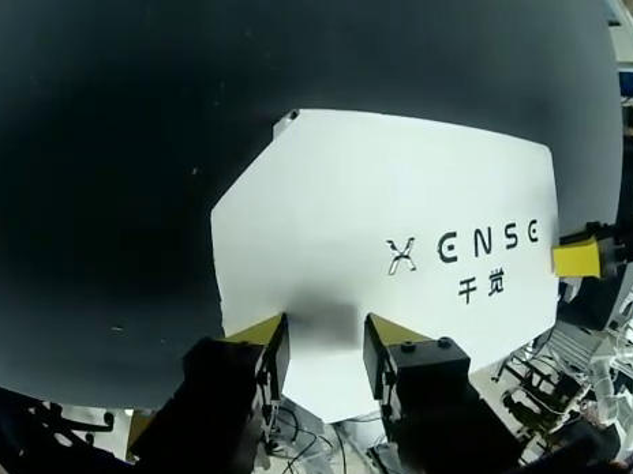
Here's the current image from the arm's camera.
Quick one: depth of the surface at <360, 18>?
Approximately 13.6 centimeters.
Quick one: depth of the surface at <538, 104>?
Approximately 19.6 centimeters.
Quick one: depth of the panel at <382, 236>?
Approximately 12.2 centimeters.
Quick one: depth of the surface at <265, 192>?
Approximately 11.2 centimeters.
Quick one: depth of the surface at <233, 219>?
Approximately 11.2 centimeters.
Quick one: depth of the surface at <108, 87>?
Approximately 10.9 centimeters.
